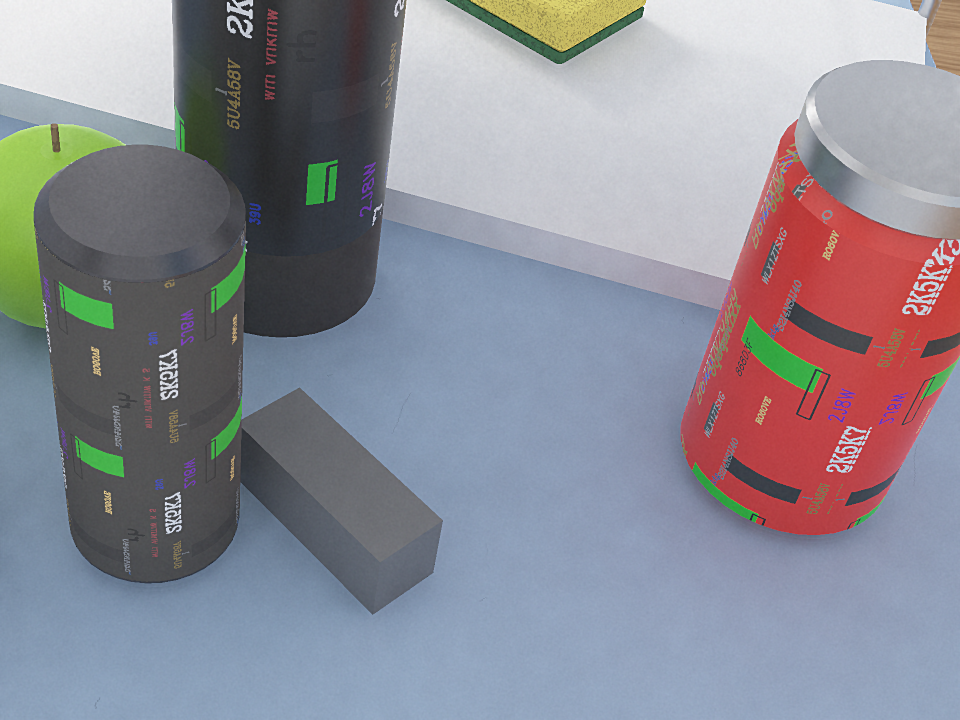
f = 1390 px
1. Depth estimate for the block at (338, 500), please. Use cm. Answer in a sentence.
The depth of the block at (338, 500) is 43.1 cm.
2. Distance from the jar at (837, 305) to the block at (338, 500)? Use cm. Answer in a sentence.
The real-world distance between the block at (338, 500) and the jar at (837, 305) is approximately 16.1 cm.
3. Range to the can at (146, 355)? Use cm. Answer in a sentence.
Relative to the camera, the can at (146, 355) sits at a depth of 35.8 cm.
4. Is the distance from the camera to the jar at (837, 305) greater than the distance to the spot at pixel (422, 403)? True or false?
False
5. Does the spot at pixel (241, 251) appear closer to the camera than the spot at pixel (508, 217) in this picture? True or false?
True
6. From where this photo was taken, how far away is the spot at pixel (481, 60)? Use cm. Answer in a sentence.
The depth of the spot at pixel (481, 60) is 63.5 cm.
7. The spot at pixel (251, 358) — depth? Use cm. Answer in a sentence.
By my estimate, the spot at pixel (251, 358) is 50.6 cm from the camera.
